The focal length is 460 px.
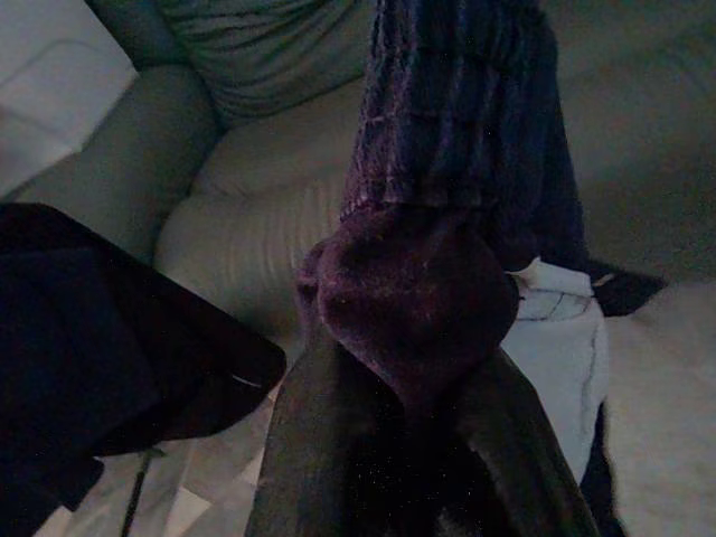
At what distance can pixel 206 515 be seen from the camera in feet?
2.833

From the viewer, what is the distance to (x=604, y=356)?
0.124 m

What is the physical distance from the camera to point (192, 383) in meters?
0.549

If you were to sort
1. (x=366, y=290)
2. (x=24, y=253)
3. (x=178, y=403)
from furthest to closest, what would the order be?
(x=178, y=403) → (x=24, y=253) → (x=366, y=290)

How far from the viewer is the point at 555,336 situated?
11.3 cm

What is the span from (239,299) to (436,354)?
0.579 meters

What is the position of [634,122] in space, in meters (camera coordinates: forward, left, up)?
(0.490, -0.297, 0.157)

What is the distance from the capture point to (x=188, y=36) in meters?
0.875

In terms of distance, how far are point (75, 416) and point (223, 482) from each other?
538 millimetres

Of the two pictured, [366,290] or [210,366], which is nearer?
[366,290]

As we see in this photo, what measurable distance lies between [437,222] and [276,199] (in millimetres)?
614

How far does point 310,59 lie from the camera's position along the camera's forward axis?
0.848 m

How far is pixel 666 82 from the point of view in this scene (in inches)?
19.85

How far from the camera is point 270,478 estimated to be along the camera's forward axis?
0.056 meters

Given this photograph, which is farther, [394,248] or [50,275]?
[50,275]

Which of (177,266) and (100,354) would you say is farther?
(177,266)

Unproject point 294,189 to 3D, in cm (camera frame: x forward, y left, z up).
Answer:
(66.6, 10.0, 11.3)

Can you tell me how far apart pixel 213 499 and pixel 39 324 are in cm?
63.5

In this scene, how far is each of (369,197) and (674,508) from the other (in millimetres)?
762

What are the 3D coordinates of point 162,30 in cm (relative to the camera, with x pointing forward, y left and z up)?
(89.3, 40.0, 47.0)

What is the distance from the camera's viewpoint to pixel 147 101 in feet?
2.746

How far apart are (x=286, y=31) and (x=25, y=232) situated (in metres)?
0.621

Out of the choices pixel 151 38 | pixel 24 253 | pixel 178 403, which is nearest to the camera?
pixel 24 253
